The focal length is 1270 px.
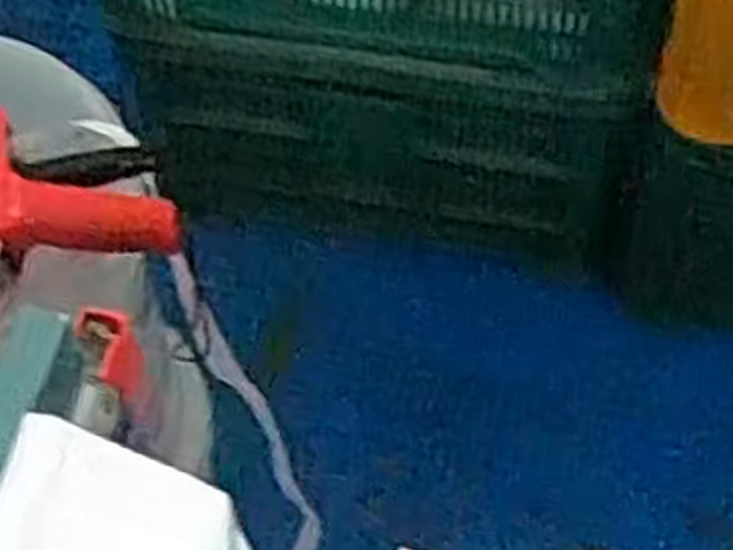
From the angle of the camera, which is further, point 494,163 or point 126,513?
point 494,163

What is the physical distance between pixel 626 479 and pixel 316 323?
13.80 inches

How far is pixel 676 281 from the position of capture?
1.256 m

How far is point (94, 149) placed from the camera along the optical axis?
722mm

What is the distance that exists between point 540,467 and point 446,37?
0.469 m

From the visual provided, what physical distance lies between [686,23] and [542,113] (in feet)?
0.599

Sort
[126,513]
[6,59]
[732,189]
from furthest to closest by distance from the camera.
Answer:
[732,189], [6,59], [126,513]

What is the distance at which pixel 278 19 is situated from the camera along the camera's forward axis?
1.097m

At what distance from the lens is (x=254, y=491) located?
1066 millimetres

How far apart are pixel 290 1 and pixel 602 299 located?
45.5 centimetres

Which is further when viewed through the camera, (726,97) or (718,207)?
(718,207)

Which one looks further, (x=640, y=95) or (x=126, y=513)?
(x=640, y=95)

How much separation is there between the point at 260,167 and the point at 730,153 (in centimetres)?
45.3

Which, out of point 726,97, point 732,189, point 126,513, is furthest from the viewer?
point 732,189

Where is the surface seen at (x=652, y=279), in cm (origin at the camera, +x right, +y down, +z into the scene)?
(28.5, 0.4, 126.4)

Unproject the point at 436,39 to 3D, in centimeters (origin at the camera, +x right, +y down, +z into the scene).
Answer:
(5.9, -20.0, 107.2)

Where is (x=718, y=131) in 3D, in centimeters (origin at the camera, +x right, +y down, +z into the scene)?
(28.7, -11.7, 103.2)

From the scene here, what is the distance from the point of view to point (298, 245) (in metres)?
1.283

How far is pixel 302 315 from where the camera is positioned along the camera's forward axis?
4.202 feet

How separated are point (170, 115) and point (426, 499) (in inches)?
18.08

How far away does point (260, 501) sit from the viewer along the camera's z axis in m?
1.068

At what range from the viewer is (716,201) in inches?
45.30

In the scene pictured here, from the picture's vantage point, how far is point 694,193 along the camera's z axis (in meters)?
1.152
